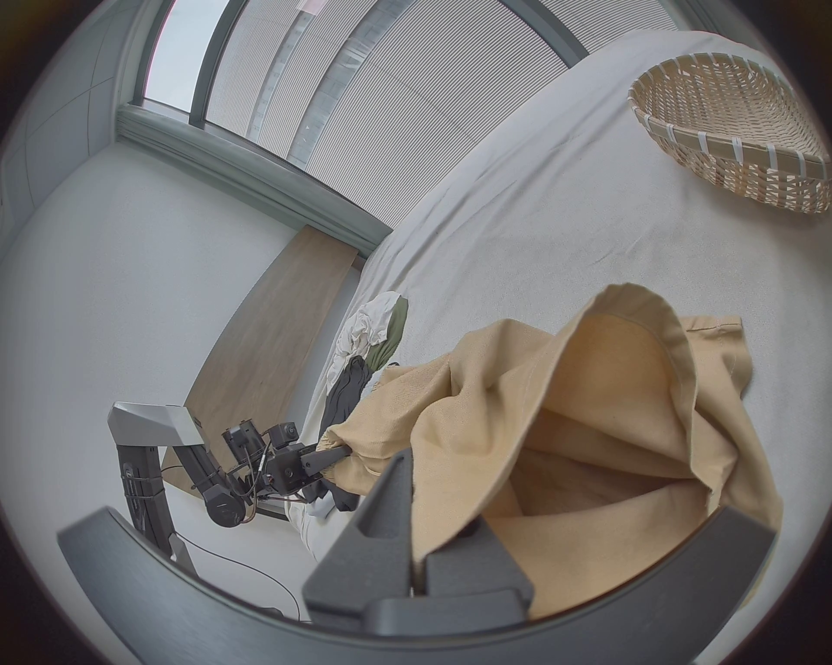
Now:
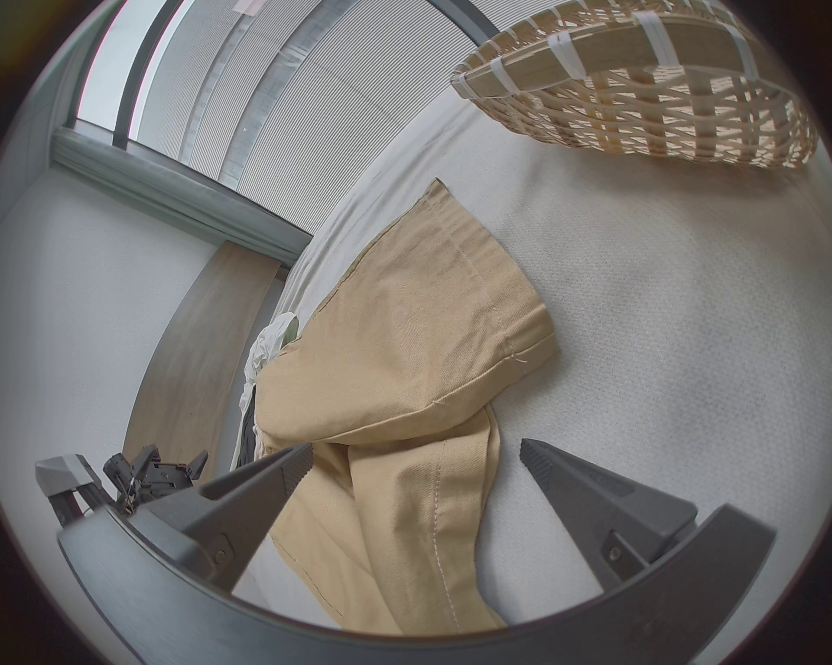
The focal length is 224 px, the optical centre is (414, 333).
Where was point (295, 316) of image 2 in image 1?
[401, 295]
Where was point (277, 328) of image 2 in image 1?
[381, 305]
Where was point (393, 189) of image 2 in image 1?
[525, 183]
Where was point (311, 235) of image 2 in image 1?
[390, 227]
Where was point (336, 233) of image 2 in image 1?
[447, 220]
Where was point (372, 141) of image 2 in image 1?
[458, 140]
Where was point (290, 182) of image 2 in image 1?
[375, 173]
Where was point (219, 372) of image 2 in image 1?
[295, 347]
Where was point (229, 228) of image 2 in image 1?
[311, 213]
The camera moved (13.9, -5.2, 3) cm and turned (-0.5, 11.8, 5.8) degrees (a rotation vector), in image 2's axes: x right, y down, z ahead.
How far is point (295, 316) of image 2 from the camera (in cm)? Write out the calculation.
In image 1: (401, 295)
Lens distortion: too large to triangulate
Depth ≈ 53.3 cm
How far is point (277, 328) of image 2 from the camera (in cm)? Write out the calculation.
In image 1: (381, 305)
Lens distortion: too large to triangulate
Depth ≈ 51.4 cm
